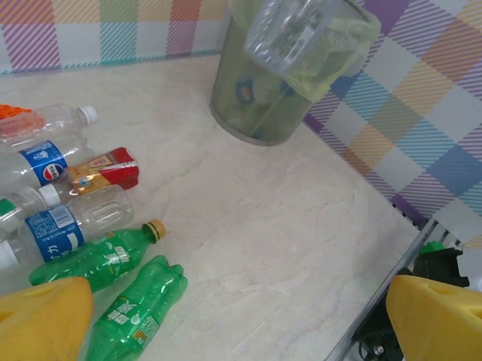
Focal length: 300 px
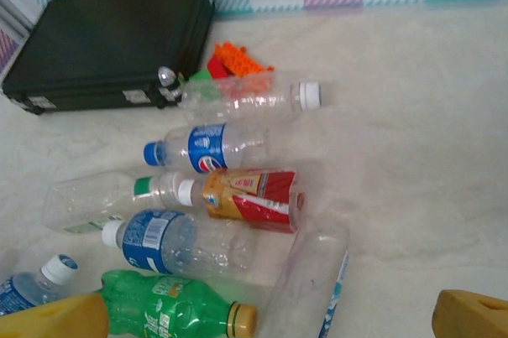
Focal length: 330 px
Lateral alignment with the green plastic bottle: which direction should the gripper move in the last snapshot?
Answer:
Left.
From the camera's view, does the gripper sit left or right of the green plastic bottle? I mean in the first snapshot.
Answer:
Right.
